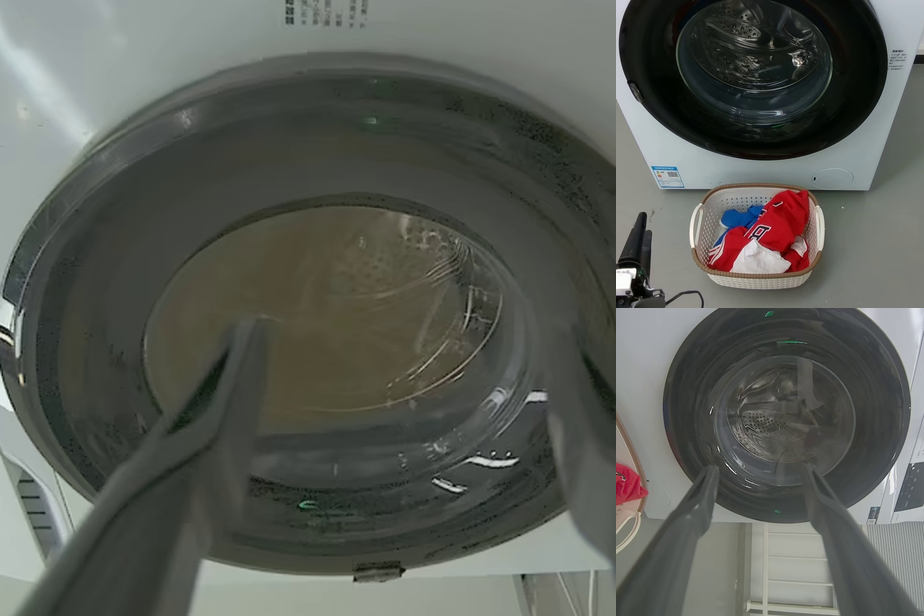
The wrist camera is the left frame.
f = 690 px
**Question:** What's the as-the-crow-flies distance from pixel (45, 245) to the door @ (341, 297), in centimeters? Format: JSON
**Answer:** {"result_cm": 23.2}

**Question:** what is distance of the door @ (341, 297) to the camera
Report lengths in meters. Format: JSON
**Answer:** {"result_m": 0.570}

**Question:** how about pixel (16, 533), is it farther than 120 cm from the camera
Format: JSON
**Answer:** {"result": false}

